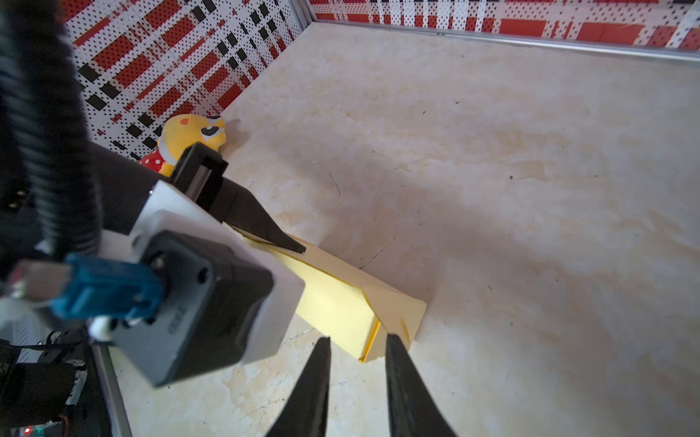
With point <84, 285> set to zero depth, point <343, 93> sits at 40.8 centimetres.
Point <544, 361> is at a depth of 20.6 centimetres.
Of point <546, 385> and point <642, 71>, the camera is farther from point <642, 71>.
Point <364, 238> lies at a distance from point <343, 93> of about 28.4 centimetres.
Looking at point <364, 238> and point <330, 313>, the one further back is point <364, 238>.
The direct distance between point <84, 285> and point <642, 71> works out to 51.1 centimetres.
The distance from point <544, 361> to point <330, 313> is 19.1 centimetres.
